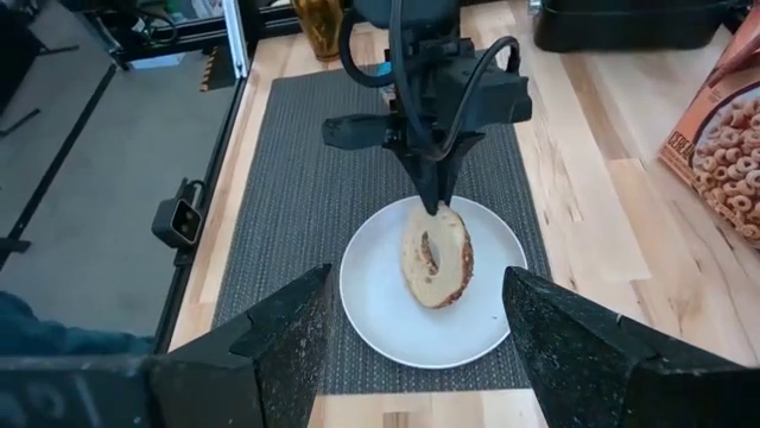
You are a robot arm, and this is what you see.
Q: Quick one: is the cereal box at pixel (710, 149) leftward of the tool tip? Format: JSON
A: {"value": false}
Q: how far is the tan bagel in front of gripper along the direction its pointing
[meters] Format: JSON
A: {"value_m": 0.241}
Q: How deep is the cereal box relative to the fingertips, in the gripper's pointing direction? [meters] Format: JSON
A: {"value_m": 0.286}
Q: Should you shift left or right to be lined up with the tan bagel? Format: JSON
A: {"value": "right"}
